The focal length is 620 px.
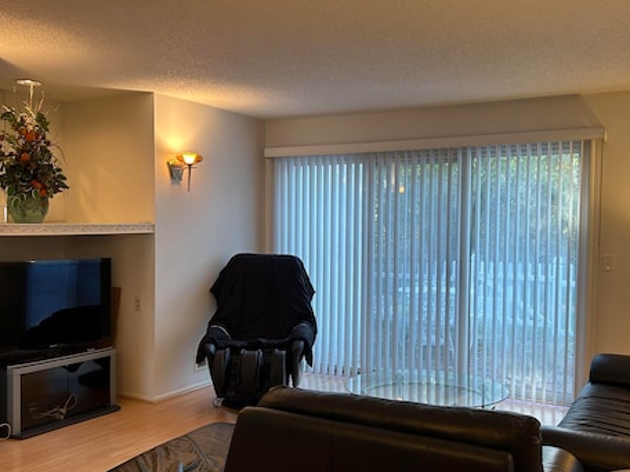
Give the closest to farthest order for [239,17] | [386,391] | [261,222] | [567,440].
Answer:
[567,440]
[239,17]
[386,391]
[261,222]

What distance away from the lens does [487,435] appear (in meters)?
1.78

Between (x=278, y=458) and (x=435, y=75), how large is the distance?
3.12 metres

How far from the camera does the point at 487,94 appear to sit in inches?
195

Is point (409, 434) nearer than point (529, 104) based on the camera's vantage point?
Yes

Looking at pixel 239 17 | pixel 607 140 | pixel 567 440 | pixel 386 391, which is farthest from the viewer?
pixel 607 140

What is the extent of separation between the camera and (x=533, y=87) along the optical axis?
470 cm

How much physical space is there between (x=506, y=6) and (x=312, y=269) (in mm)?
3568

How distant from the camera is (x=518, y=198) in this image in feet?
16.8

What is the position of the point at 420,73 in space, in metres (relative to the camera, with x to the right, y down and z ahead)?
(0.73, -1.12, 4.31)

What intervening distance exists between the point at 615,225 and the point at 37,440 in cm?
452

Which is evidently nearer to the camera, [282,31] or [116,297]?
[282,31]

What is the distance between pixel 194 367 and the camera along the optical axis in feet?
18.6

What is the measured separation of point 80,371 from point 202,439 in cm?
217

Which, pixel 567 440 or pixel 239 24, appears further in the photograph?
pixel 239 24

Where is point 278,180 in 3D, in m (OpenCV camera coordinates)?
(-0.37, -0.56, 6.35)

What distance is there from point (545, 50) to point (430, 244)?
218 cm

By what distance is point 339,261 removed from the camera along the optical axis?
19.6ft

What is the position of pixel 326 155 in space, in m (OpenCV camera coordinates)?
(0.12, -0.77, 6.01)

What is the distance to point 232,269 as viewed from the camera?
572 cm

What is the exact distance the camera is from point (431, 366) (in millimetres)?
5472

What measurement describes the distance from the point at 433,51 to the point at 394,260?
7.64ft

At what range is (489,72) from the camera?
4.25 m
